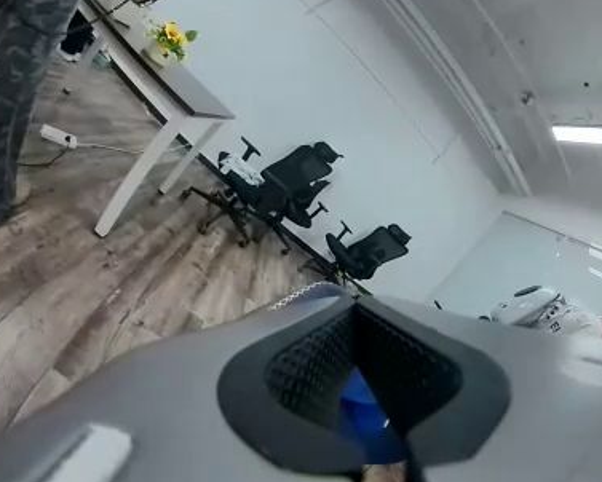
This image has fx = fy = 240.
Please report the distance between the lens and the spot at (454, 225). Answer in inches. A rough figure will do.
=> I'd estimate 117 inches.
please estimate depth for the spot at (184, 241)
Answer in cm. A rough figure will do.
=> It's roughly 150 centimetres from the lens.
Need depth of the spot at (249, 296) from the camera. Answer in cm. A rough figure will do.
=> It's about 161 centimetres away.
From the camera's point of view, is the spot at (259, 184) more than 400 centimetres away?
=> no
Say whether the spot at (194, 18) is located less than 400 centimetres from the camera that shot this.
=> yes
